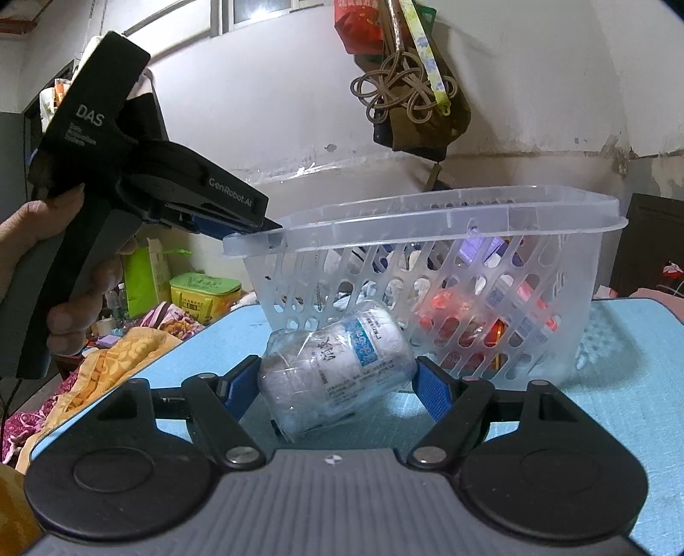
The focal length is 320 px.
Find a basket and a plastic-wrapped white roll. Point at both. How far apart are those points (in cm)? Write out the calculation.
Basket: pixel (428, 223), depth: about 15.4 cm
Plastic-wrapped white roll: pixel (334, 372), depth: about 12.1 cm
Difference in the image plane: about 8.1 cm
Depth difference = 15.4 - 12.1 = 3.3 cm
Distance = sqrt(difference in the image plane^2 + depth difference^2) = sqrt(8.1^2 + 3.3^2) = 8.7 cm
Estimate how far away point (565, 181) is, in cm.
88.7
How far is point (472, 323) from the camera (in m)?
0.177
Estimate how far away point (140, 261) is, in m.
1.045
